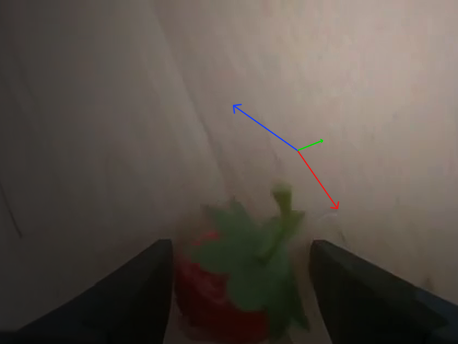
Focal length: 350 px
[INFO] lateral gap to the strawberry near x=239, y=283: 4 mm left.
